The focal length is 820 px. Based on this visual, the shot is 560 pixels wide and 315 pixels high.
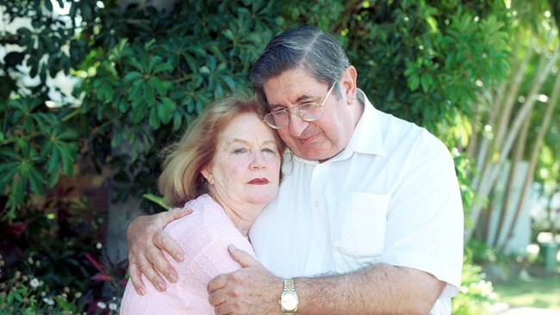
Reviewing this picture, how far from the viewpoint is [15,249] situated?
4879mm

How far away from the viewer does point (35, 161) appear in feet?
13.3

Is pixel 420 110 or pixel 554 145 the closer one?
pixel 420 110

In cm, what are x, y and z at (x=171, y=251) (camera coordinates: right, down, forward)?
(-35, 30, 262)

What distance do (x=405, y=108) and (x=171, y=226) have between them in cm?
231

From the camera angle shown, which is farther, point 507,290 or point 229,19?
point 507,290

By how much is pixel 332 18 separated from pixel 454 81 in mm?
771

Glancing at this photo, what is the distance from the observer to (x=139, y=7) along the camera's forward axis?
458 cm

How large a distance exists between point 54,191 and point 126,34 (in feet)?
5.80

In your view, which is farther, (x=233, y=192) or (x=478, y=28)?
(x=478, y=28)

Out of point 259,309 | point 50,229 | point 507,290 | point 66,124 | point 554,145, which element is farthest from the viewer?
point 554,145

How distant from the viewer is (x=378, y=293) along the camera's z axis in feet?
8.38

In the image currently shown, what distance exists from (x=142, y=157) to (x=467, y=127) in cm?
212

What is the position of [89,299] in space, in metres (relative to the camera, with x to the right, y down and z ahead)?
(-1.08, 0.80, 4.63)

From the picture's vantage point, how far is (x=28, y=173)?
158 inches

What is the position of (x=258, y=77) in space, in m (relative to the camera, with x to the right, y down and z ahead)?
(-0.07, -0.28, 2.82)

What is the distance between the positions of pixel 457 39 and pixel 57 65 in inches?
87.3

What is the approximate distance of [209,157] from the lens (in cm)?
293

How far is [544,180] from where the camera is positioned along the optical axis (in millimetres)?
12727

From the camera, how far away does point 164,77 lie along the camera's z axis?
4121 mm

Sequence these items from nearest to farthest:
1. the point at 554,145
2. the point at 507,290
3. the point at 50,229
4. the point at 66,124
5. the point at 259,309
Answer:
the point at 259,309 → the point at 66,124 → the point at 50,229 → the point at 507,290 → the point at 554,145

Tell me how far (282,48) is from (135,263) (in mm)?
878

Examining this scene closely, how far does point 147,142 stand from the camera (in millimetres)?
4141
